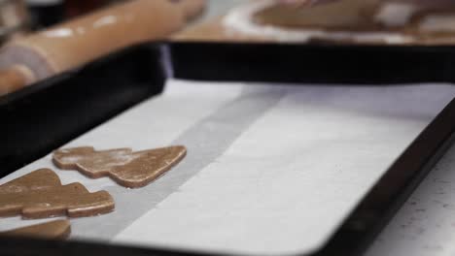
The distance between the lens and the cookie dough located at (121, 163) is 710 mm.
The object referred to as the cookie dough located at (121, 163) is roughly 78 mm long.
